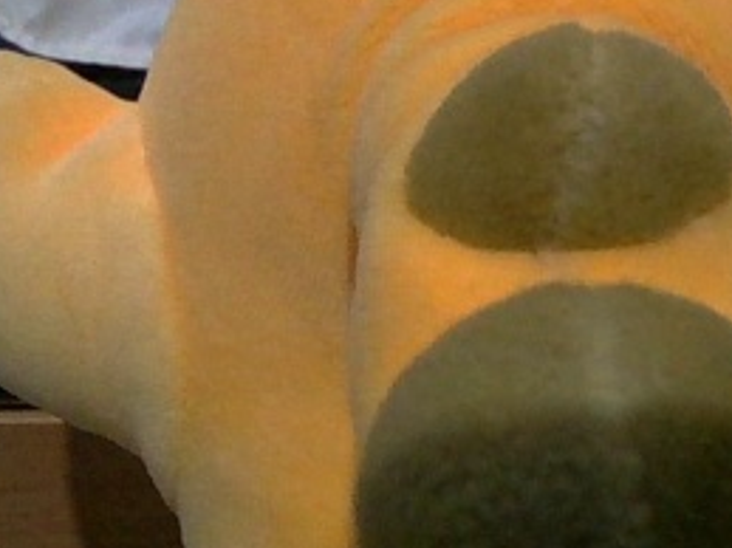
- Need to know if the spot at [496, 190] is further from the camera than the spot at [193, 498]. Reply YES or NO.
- NO
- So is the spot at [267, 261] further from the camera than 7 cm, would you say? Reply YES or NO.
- YES
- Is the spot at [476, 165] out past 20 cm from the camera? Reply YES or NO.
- NO
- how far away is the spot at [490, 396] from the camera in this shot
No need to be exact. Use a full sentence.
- The camera is separated from the spot at [490, 396] by 6 cm.
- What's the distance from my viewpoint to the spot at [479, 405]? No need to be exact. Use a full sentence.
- In camera coordinates, the spot at [479, 405] has a depth of 6 cm.
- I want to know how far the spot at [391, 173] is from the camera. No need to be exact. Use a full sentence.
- The range from the camera to the spot at [391, 173] is 7 cm.
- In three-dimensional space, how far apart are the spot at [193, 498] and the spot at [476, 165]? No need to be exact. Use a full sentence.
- The actual distance between the spot at [193, 498] and the spot at [476, 165] is close to 7 cm.
